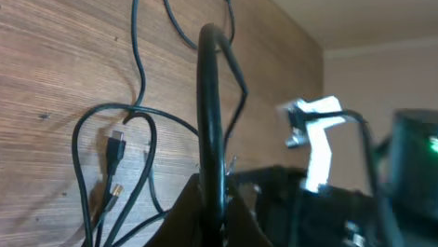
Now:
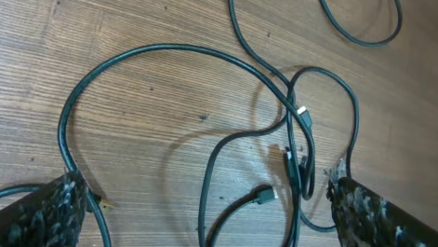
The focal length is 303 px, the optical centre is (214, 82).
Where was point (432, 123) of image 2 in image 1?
[267, 117]
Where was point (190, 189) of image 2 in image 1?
[27, 188]
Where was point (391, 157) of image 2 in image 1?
[233, 146]
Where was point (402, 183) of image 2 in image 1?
[242, 168]
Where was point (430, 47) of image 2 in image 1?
[264, 56]
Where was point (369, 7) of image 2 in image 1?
[213, 21]
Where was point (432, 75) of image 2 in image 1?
[266, 78]
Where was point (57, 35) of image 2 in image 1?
out of view
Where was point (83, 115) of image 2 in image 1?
out of view
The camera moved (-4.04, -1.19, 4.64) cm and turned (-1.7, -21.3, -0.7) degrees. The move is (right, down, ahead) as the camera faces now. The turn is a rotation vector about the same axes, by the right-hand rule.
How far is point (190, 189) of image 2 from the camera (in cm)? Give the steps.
Match in image 1: (27, 188)
Lens distortion: small
Corrected for the turn = (27, 188) rotated by (1.7, 21.3, 0.7) degrees = (158, 163)
Shift in x = 158 - 190 = -32 px
Pixels from centre = 158 - 214 = -56 px
Depth = (focal length × move right - pixels from centre × move ahead) / shift = (303 × (-4.04) - (-56) × 4.64) / (-32) = (-1224.12 - (-259.84)) / (-32) = -964.28 / (-32) = 30.1 cm
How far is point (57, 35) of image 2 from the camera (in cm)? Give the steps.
Match in image 1: out of view, so can't triangulate
Estimated depth ≈ 24.0 cm
